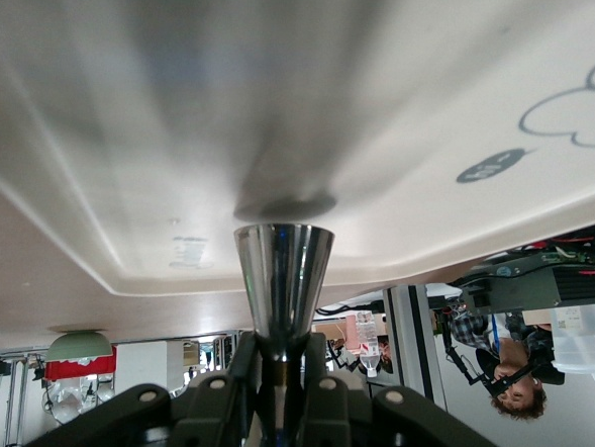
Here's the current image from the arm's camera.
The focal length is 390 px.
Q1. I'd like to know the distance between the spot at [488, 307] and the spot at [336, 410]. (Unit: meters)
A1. Just about 0.422m.

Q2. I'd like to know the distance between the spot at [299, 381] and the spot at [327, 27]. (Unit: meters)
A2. Just about 0.118m.

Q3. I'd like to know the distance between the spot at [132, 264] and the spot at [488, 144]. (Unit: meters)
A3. Just about 0.194m.

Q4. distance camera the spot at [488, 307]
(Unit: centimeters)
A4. 46.0cm from the camera.

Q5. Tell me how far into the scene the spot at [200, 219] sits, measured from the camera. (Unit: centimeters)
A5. It's roughly 16.0cm from the lens.

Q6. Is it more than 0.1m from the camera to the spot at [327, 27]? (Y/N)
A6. N.

